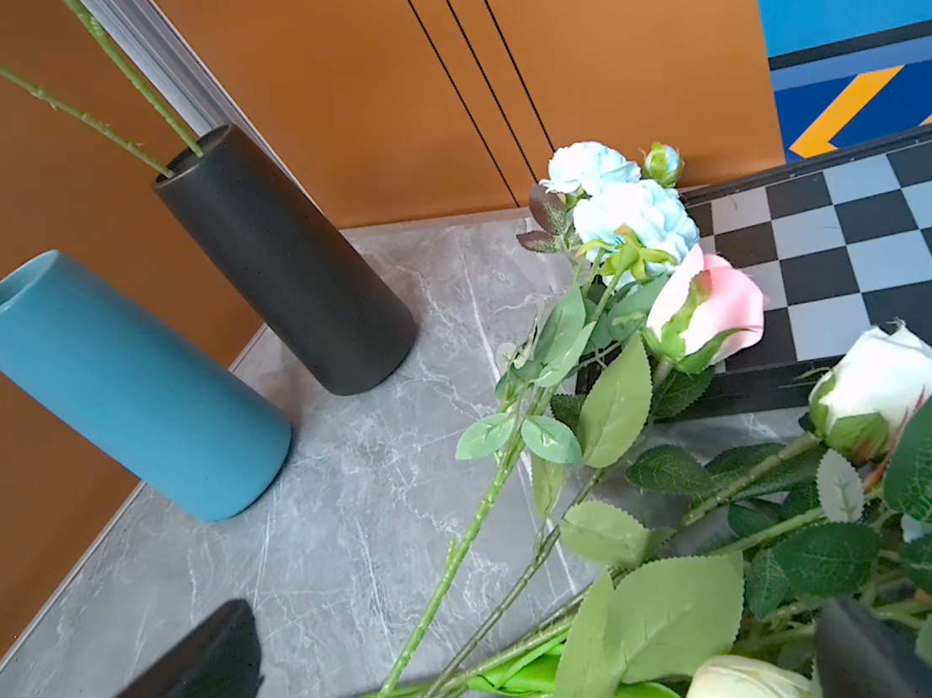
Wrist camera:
Suppose the picture is rotated 360 degrees. Which side of the gripper would the pink rose seen at <703, 323> then be on, left or right?
A: left
B: right
B
For a time-of-flight sensor at the lens, would the pink rose seen at <703, 323> or the black vase seen at <275, 245> return its echo later? Select the black vase seen at <275, 245> or the pink rose seen at <703, 323>.
A: the pink rose
B: the black vase
B
Knock the black vase seen at <275, 245> into the pink rose seen at <703, 323>: which way does the pink rose seen at <703, 323> go on camera, left or right?
A: left
B: right
B
Say the teal vase seen at <123, 378> is blown leftward. Does it drift toward the middle or the edge of the image?
A: the middle
B: the edge
B
Which of the teal vase seen at <123, 378> or the black vase seen at <275, 245> does not have the other one to its left, from the camera's view?
A: the black vase
B: the teal vase
B
If pixel rows were numbered from the bottom of the photo upward, which of the teal vase seen at <123, 378> or the black vase seen at <275, 245> would sit on a lower-numbered row?
A: the black vase
B: the teal vase
B
